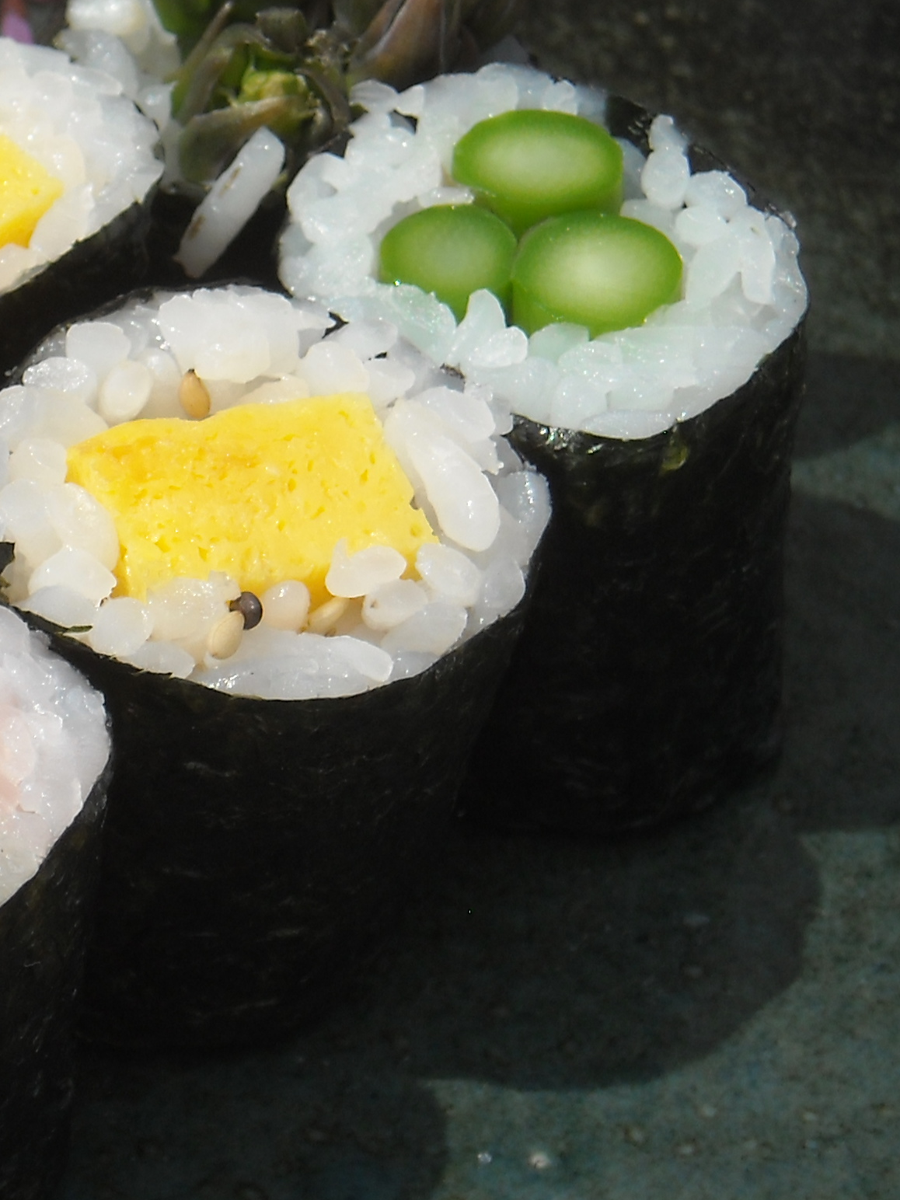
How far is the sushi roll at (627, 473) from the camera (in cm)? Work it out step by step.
Endpoints: (440, 79), (703, 806)
Physical size: about 4.5 cm
Apparent size = sqrt((703 - 440)^2 + (806 - 79)^2) = 773 px
Focal length: about 6150 px
Distance = focal length * physical size / apparent size = 6150 * 4.5 / 773 = 35.8 cm
